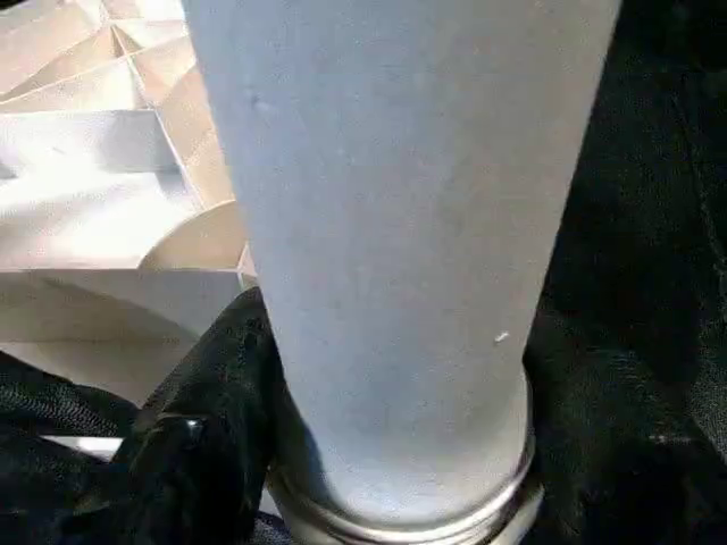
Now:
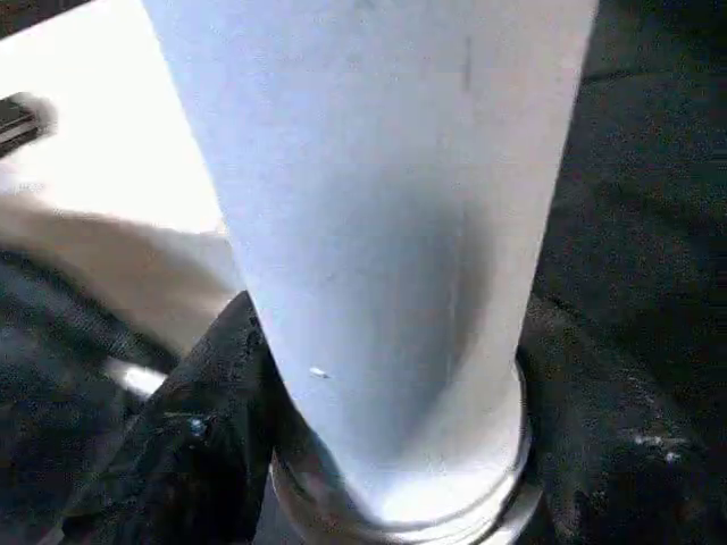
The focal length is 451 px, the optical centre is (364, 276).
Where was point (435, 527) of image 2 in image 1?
moved
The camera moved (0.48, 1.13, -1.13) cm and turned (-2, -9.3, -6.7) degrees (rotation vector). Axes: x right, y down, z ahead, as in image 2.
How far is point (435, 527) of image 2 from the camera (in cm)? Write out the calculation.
In image 1: it moved, so can't triangulate
Estimated depth ≈ 8.5 cm
